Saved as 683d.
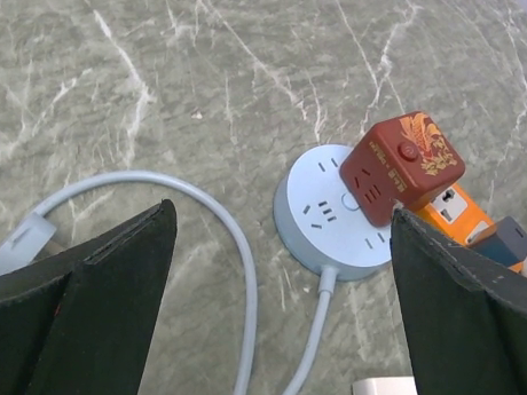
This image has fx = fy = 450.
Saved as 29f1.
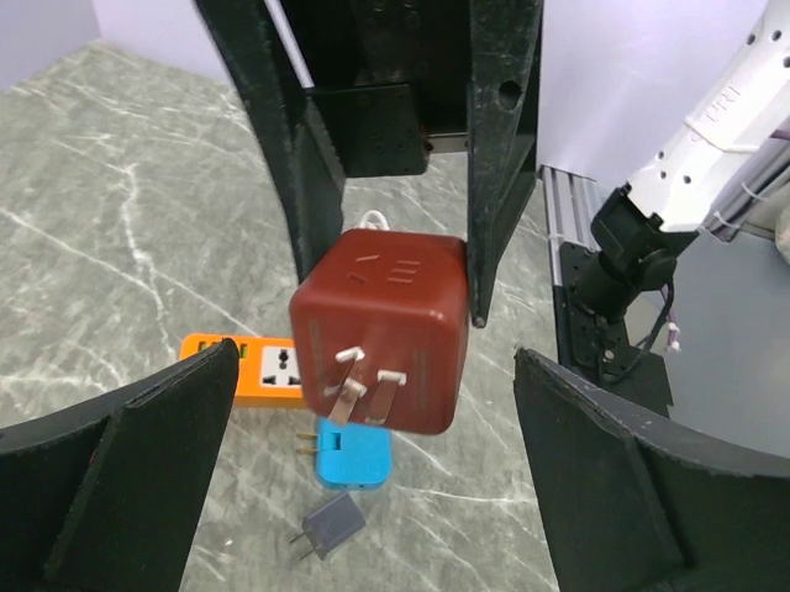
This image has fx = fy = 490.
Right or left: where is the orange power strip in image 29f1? left
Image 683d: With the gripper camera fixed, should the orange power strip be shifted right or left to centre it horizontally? left
